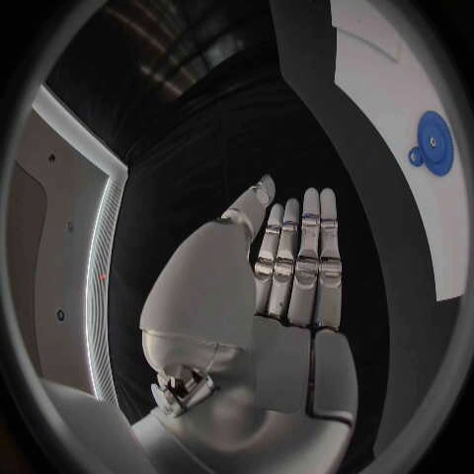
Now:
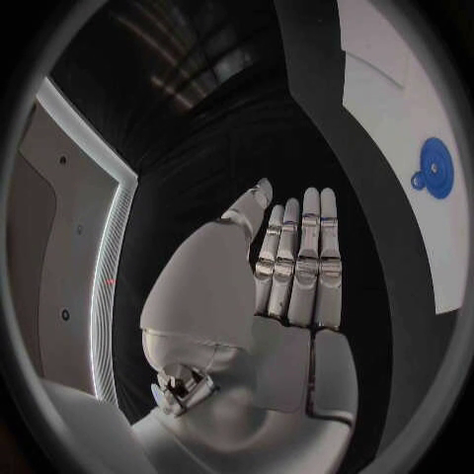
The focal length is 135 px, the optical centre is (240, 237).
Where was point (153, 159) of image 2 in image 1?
[143, 149]
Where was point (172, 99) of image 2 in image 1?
[161, 87]
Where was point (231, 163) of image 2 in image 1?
[222, 149]
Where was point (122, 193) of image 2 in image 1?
[112, 186]
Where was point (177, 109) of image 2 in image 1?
[166, 96]
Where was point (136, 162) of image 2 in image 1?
[126, 153]
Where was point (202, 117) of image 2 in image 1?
[193, 103]
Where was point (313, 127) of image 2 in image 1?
[306, 112]
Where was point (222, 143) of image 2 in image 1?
[213, 129]
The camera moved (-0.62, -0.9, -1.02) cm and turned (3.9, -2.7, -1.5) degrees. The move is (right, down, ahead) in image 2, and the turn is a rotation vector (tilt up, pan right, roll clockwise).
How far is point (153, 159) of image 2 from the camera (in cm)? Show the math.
Same point in image 1: (143, 149)
Lens distortion: too large to triangulate
Depth ≈ 122.8 cm
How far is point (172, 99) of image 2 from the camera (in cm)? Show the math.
Same point in image 1: (161, 87)
Lens distortion: too large to triangulate
Depth ≈ 87.6 cm
